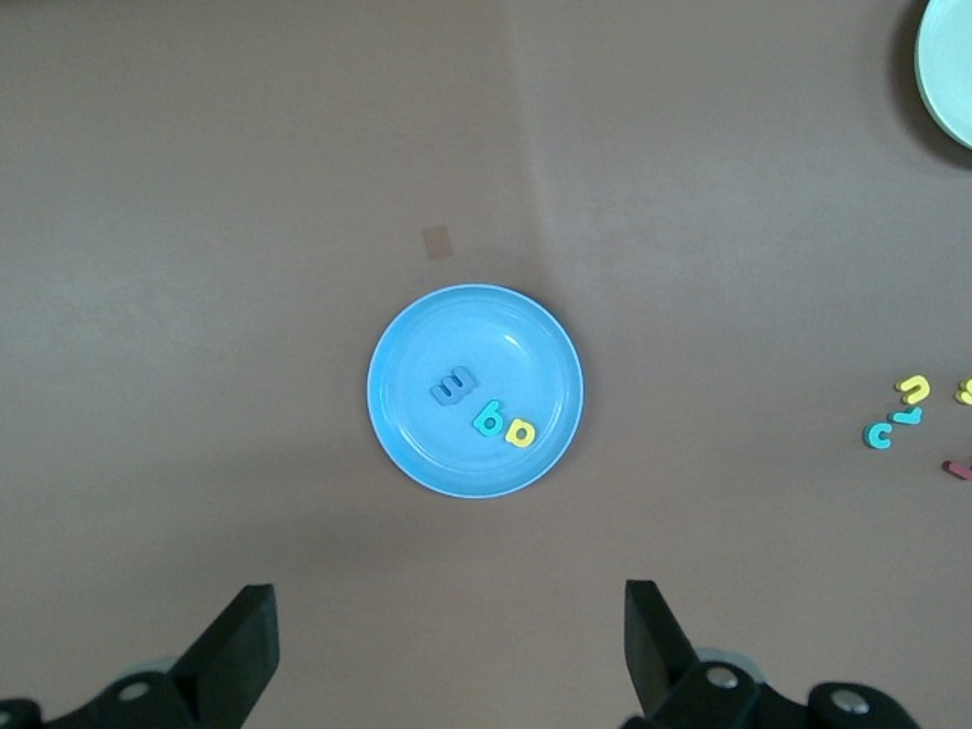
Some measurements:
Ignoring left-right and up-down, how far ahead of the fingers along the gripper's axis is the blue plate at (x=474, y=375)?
399 millimeters.

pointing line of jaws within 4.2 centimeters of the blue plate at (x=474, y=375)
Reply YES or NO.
YES.

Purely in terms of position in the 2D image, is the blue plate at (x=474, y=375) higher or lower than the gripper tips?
Higher.

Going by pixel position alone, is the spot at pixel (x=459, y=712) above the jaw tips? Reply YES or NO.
NO.

